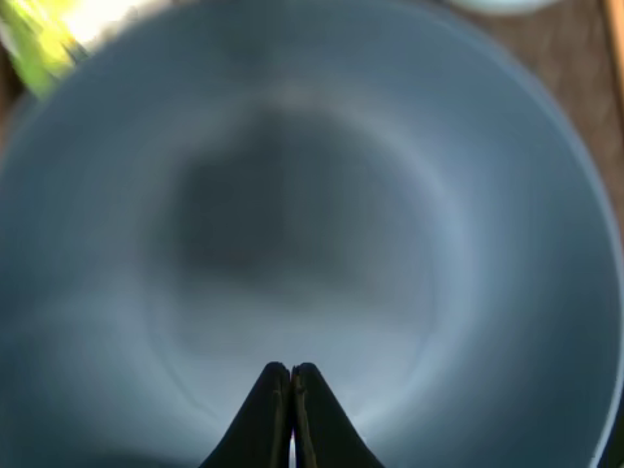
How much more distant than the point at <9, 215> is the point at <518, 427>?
~2.4 cm

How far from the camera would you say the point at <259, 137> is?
~16.8 cm

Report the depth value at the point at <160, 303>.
~16.0 cm

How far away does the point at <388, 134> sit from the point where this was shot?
~17.2 cm

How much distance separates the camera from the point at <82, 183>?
~14.2 cm

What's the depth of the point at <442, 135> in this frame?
~16.5 cm

